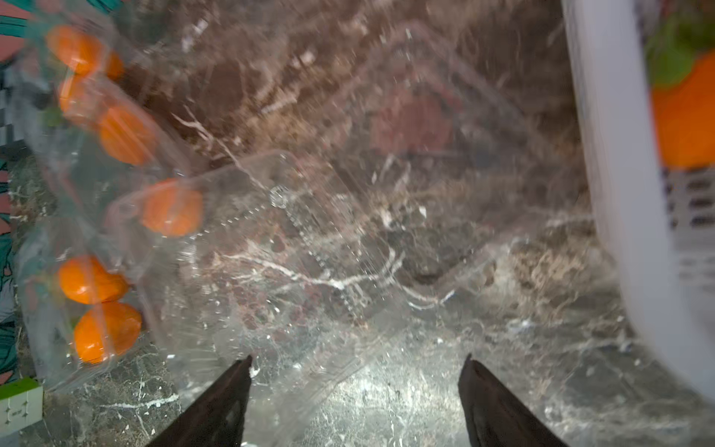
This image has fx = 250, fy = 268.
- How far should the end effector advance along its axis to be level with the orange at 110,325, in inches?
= 5.4
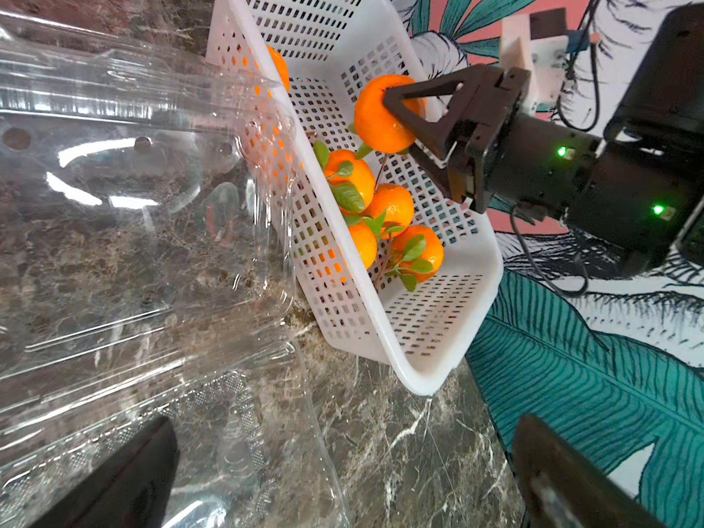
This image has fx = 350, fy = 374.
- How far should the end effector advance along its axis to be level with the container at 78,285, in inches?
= 4.4
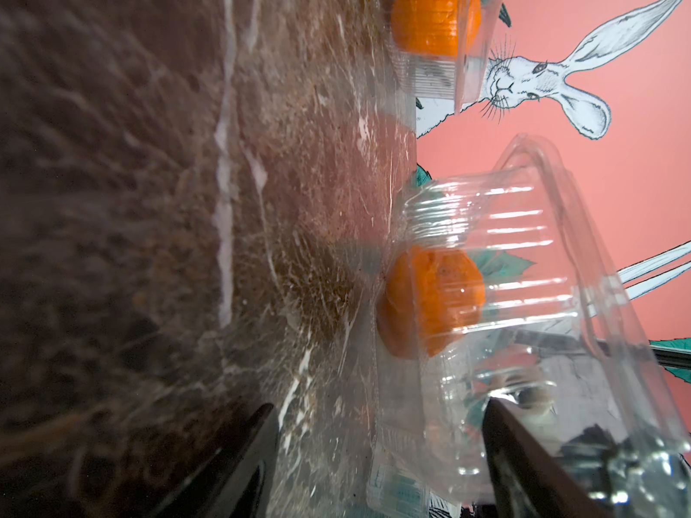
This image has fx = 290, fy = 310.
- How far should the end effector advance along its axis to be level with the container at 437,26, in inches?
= 8.1
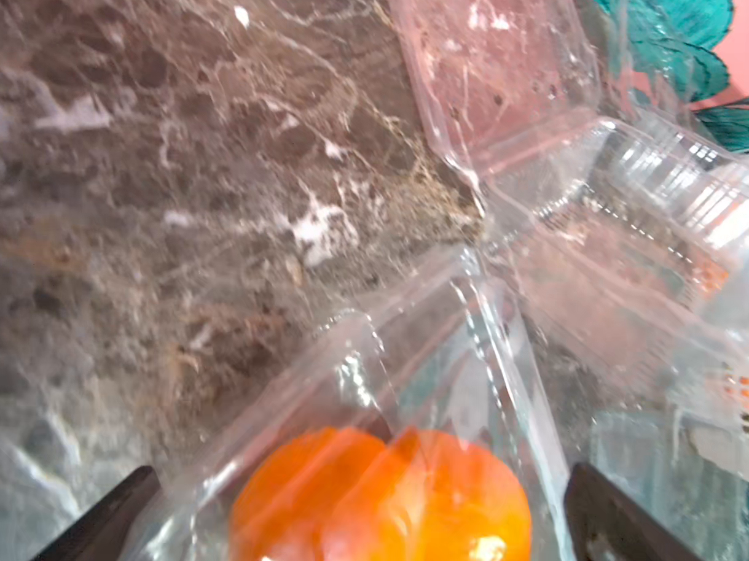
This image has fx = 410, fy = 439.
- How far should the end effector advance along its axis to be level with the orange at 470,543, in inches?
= 0.8
